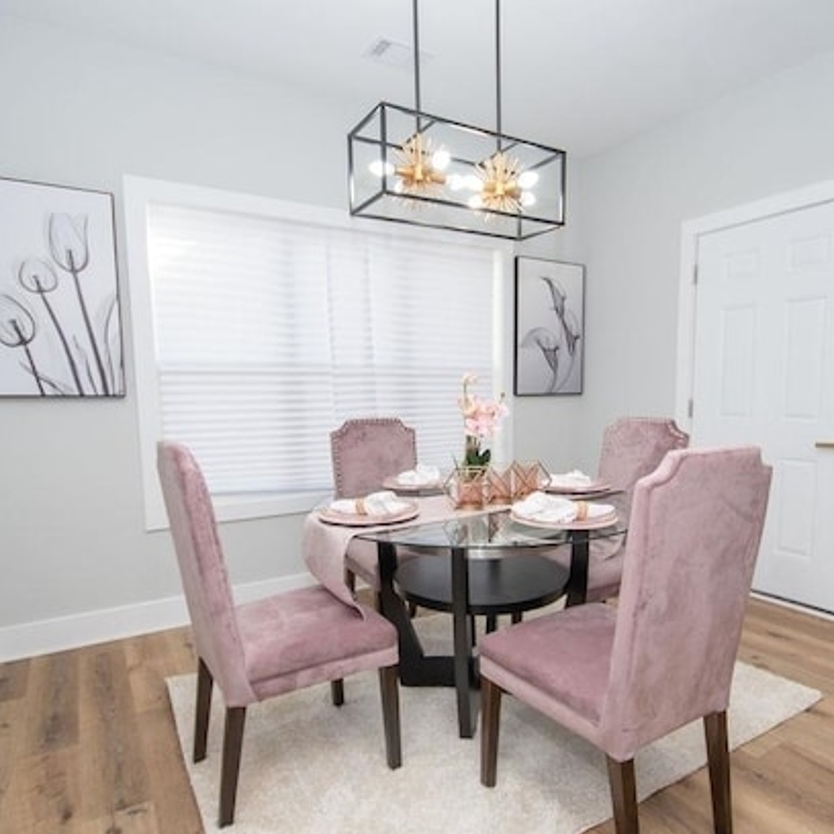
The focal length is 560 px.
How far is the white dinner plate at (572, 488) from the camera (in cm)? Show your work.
Edge pixels: (543, 486), (608, 490)
Actual size ≈ 26.5 cm
Apparent size = sqrt((608 - 543)^2 + (490 - 486)^2) = 65 px
Depth = focal length * actual size / apparent size = 560 * 26.5 / 65 = 228.3 cm
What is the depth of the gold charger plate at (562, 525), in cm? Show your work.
Edge pixels: (510, 520), (618, 522)
Actual size ≈ 32.9 cm
Apparent size = sqrt((618 - 510)^2 + (522 - 520)^2) = 108 px
Depth = focal length * actual size / apparent size = 560 * 32.9 / 108 = 170.6 cm
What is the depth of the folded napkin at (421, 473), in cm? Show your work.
Edge pixels: (397, 475), (441, 475)
Actual size ≈ 19.0 cm
Apparent size = 441 - 397 = 44 px
Depth = focal length * actual size / apparent size = 560 * 19.0 / 44 = 241.8 cm
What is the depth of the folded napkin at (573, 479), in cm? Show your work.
Edge pixels: (547, 483), (594, 482)
Actual size ≈ 19.8 cm
Apparent size = sqrt((594 - 547)^2 + (483 - 482)^2) = 47 px
Depth = focal length * actual size / apparent size = 560 * 19.8 / 47 = 235.9 cm
